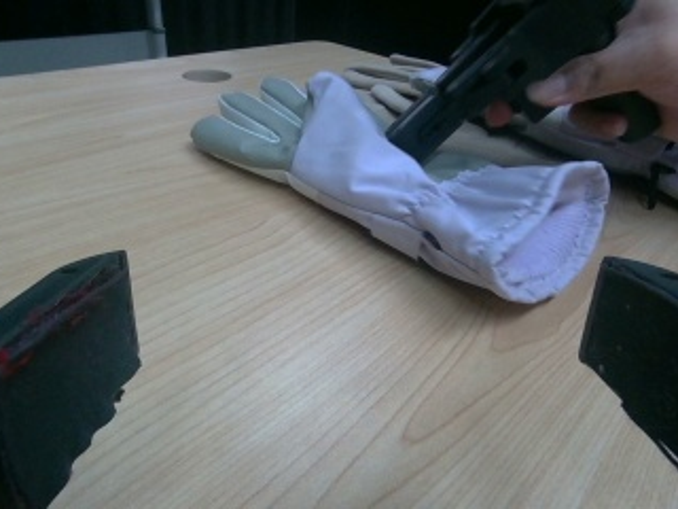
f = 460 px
Comparing pixel (604,372) and pixel (418,365), the smaller distance from the camera belongs to pixel (604,372).
From the viewpoint of this photo, pixel (5,467) is fifty-five millimetres away.
The estimated depth of pixel (628,54) from the camera is two hundred twenty-four millimetres.
Judging by eye, pixel (528,437) is one hundred fifty-two millimetres from the camera.
Looking through the camera, pixel (98,121) is about three hundred thirty-three millimetres away.
